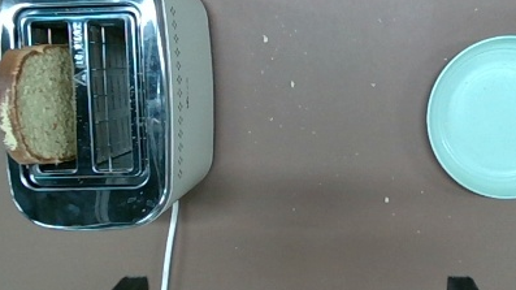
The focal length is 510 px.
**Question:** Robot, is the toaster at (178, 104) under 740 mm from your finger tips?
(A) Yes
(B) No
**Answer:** A

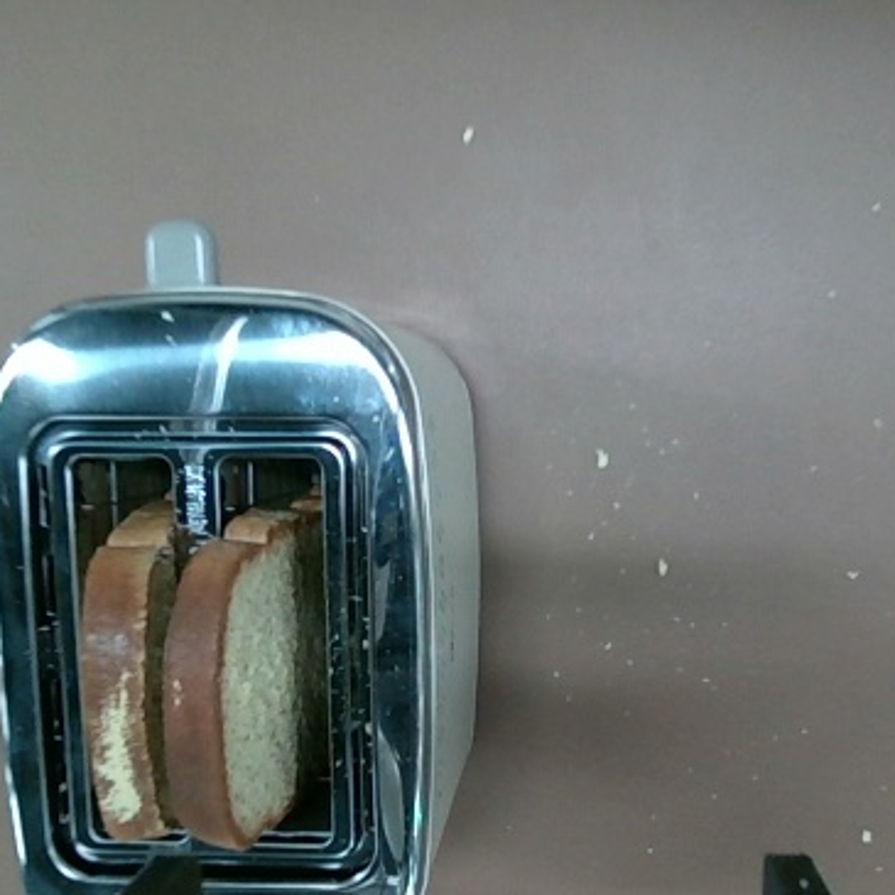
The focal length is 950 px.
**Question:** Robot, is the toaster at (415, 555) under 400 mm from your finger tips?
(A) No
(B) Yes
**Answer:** B

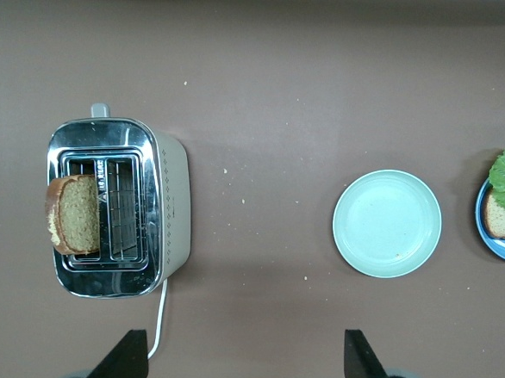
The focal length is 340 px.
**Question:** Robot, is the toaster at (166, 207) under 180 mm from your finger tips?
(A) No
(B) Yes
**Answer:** A

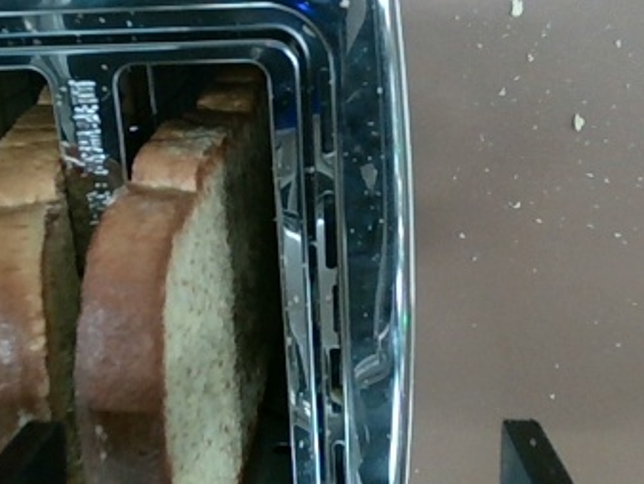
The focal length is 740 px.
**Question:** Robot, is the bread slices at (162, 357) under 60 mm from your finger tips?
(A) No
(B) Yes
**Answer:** B

